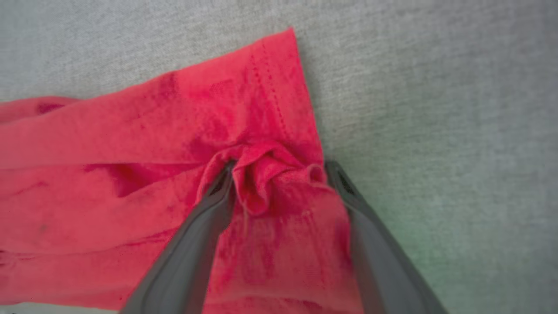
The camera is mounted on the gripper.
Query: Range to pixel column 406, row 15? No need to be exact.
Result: Approximately 0.08 m.
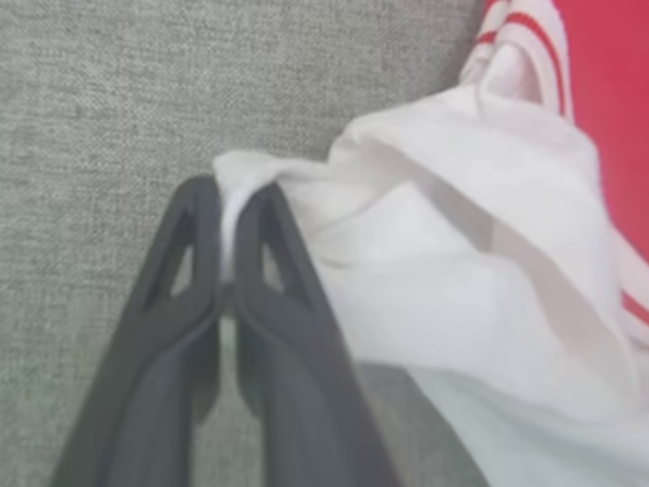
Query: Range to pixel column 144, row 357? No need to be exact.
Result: Approximately 0.07 m.
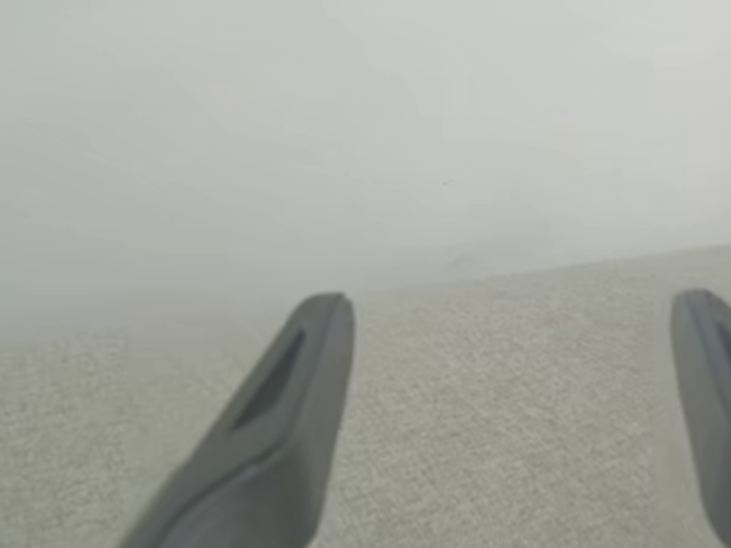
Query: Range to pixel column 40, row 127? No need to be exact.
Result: Approximately 0.47 m.
